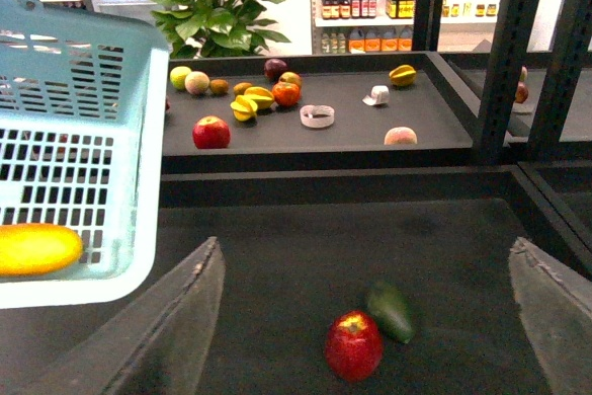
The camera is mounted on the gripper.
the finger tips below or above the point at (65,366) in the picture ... above
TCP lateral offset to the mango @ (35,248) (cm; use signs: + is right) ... -30.9
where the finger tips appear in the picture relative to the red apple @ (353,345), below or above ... above
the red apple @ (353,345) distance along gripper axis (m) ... 0.236
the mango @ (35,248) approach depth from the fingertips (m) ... 0.235
